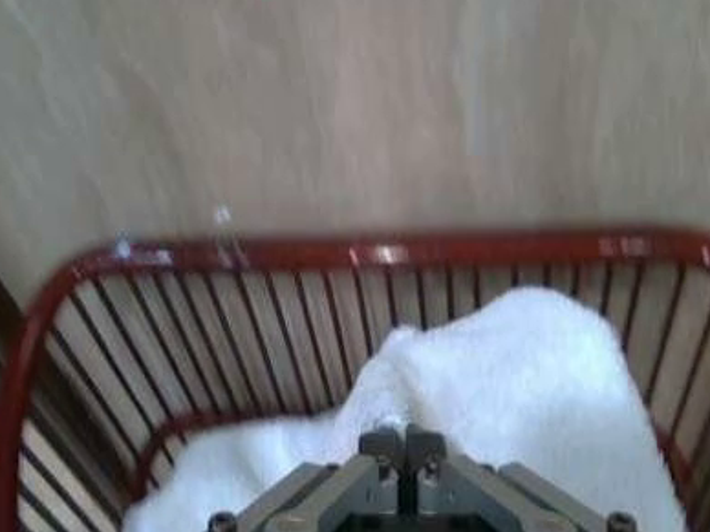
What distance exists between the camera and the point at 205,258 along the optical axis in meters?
0.352

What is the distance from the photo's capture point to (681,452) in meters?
0.370

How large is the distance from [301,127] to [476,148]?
0.091 meters

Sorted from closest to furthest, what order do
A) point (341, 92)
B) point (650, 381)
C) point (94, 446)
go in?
point (341, 92), point (650, 381), point (94, 446)

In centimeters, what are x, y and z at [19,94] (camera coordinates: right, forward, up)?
(-17.5, 31.1, 6.8)

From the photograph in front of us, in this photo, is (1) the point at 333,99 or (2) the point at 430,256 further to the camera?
(2) the point at 430,256

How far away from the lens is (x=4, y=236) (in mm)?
381

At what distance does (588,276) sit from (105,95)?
0.893ft

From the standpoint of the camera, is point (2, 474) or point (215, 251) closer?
point (2, 474)

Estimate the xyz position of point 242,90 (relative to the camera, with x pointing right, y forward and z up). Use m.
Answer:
(-0.056, 0.295, 0.066)

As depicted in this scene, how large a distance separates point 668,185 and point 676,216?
2.0cm

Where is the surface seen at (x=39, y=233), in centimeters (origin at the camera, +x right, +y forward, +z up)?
(-19.8, 37.5, 1.6)

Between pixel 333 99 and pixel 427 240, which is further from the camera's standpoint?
pixel 427 240

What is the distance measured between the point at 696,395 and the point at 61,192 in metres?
0.390

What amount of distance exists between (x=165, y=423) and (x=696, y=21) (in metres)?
0.409

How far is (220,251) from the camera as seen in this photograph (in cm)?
35.0

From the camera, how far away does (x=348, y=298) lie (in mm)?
374

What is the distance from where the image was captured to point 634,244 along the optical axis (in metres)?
0.308

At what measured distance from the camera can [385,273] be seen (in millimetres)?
354

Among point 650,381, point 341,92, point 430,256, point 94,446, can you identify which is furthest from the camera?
point 94,446

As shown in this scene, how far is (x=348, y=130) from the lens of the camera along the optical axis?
0.993 feet

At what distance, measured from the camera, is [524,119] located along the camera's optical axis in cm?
28.8

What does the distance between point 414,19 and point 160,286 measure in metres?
0.214
